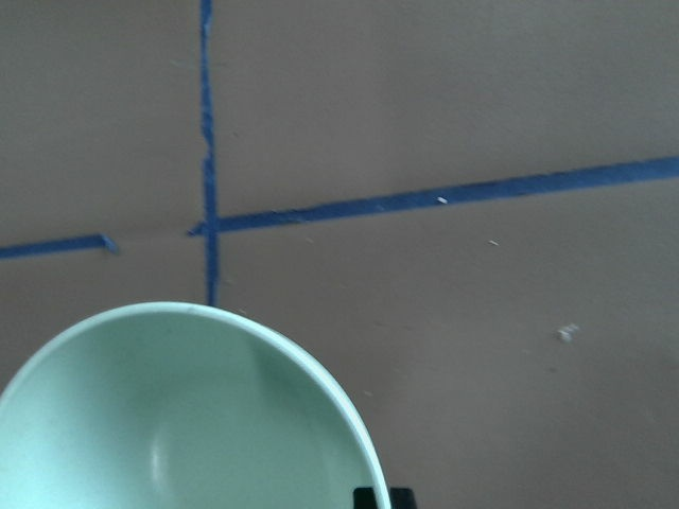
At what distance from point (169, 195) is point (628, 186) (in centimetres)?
27.4

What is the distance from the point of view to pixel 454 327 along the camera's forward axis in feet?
0.865

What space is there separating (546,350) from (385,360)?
0.084 meters

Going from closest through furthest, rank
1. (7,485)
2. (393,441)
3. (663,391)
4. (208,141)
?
(7,485)
(663,391)
(393,441)
(208,141)

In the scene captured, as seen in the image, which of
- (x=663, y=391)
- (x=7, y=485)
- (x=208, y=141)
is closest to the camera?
(x=7, y=485)

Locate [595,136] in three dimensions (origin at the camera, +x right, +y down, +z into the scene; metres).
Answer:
(0.129, -0.059, 0.248)

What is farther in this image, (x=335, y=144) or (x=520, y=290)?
(x=335, y=144)

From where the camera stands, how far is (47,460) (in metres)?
0.173

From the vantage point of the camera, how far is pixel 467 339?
261mm

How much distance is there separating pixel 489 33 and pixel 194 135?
195mm

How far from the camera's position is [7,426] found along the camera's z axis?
16.6 centimetres

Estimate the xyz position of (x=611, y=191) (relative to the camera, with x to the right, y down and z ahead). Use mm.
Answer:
(135, -31, 244)

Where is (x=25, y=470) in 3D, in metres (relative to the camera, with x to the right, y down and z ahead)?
(-0.109, 0.075, 0.169)

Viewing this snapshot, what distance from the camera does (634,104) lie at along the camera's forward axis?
24.4cm

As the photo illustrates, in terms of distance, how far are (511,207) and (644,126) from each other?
73 millimetres

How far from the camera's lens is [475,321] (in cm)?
26.0

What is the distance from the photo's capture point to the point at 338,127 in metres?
0.296

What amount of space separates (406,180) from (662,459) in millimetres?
185

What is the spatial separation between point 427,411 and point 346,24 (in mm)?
232

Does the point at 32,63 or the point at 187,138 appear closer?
the point at 187,138

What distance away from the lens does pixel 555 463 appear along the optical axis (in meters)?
0.241

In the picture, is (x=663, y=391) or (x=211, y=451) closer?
(x=211, y=451)

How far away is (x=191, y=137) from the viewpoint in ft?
1.086
